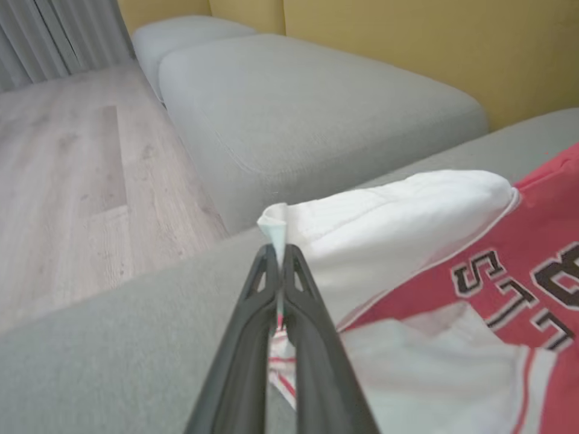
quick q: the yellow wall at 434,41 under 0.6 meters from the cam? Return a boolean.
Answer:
false
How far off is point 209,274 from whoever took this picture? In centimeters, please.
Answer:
Approximately 28 centimeters.
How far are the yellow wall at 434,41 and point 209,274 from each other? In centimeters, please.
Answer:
Somewhere around 79 centimeters.
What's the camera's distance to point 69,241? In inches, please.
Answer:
Roughly 34 inches.
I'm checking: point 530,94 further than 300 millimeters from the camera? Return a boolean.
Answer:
true
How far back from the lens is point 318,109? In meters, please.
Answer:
The depth is 0.58 meters.
